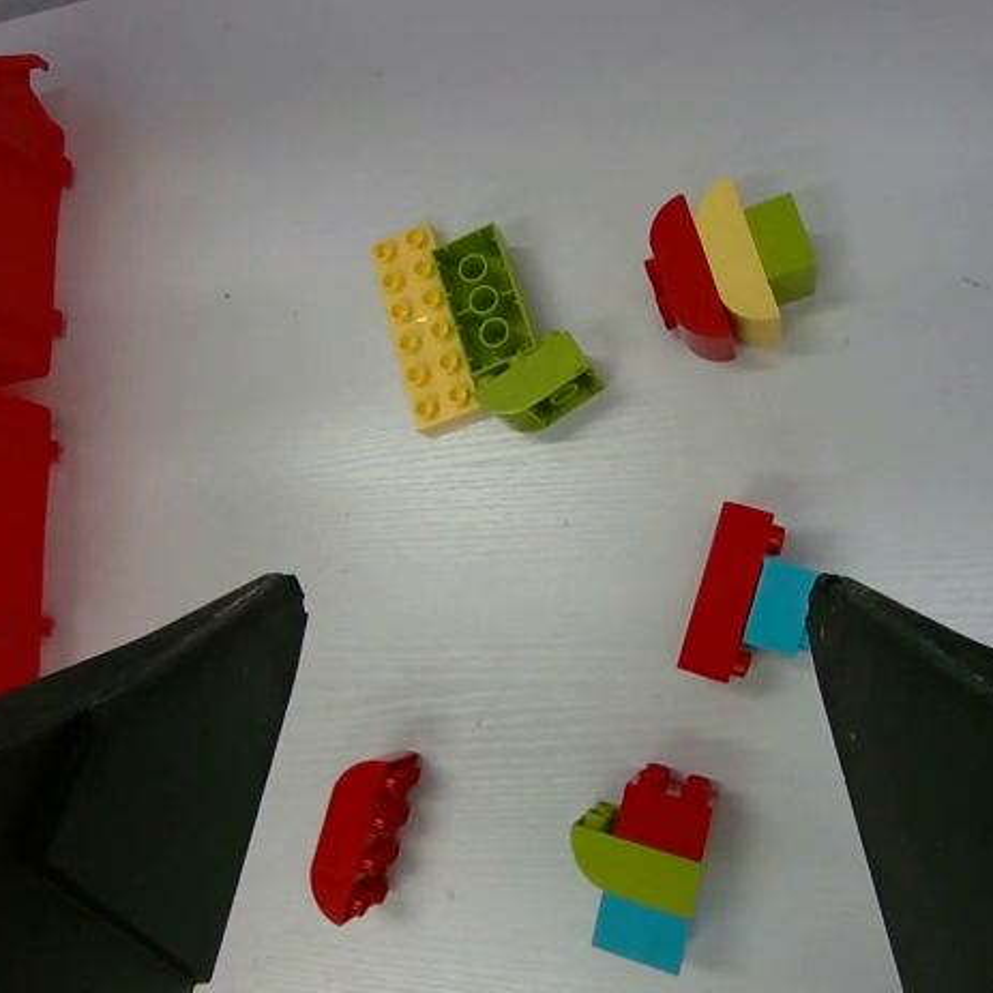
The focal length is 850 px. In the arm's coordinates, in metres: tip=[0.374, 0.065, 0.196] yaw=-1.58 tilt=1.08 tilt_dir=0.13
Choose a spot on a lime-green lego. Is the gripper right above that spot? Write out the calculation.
Lime-green lego: at (775, 221)
Spot straight below the gripper: (680, 625)
Gap right in the image ≈ 0.046 m
Gap up in the image ≈ 0.150 m
Image right, in the arm's axes = (cos(yaw), sin(yaw)) = (cos(-1.58), sin(-1.58)) = (-0.009, -1.000)
Image up, in the arm's axes = (-sin(yaw), cos(yaw)) = (1.000, -0.009)
Move = gap right * image right + gap up * image up = 0.046 * (-0.009, -1.000) + 0.150 * (1.000, -0.009) = (0.150, -0.047) m
Goal = tip + move = (0.374, 0.065) + (0.150, -0.047) = (0.524, 0.018) m
Length of the move = sqrt(0.150^2 + (-0.047)^2) = 0.157 m
Lined up (within 0.02 m)? 0.157 >= 0.02, so no
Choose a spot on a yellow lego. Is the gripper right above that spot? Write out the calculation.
Yellow lego: at (436, 372)
Spot straight below the gripper: (680, 625)
Gap right in the image ≈ -0.101 m
Gap up in the image ≈ 0.110 m
Image right, in the arm's axes = (cos(yaw), sin(yaw)) = (cos(-1.58), sin(-1.58)) = (-0.009, -1.000)
Image up, in the arm's axes = (-sin(yaw), cos(yaw)) = (1.000, -0.009)
Move = gap right * image right + gap up * image up = -0.101 * (-0.009, -1.000) + 0.110 * (1.000, -0.009) = (0.111, 0.100) m
Goal = tip + move = (0.374, 0.065) + (0.111, 0.100) = (0.485, 0.165) m
Length of the move = sqrt(0.111^2 + 0.100^2) = 0.149 m
Lined up (within 0.02 m)? 0.149 >= 0.02, so no
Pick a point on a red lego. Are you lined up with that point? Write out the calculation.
Red lego: at (369, 805)
Spot straight below the gripper: (680, 625)
Gap right in the image ≈ -0.117 m
Gap up in the image ≈ -0.067 m
Image right, in the arm's axes = (cos(yaw), sin(yaw)) = (cos(-1.58), sin(-1.58)) = (-0.009, -1.000)
Image up, in the arm's axes = (-sin(yaw), cos(yaw)) = (1.000, -0.009)
Move = gap right * image right + gap up * image up = -0.117 * (-0.009, -1.000) + (-0.067) * (1.000, -0.009) = (-0.066, 0.118) m
Goal = tip + move = (0.374, 0.065) + (-0.066, 0.118) = (0.308, 0.183) m
Length of the move = sqrt((-0.066)^2 + 0.118^2) = 0.135 m
Lined up (within 0.02 m)? 0.135 >= 0.02, so no
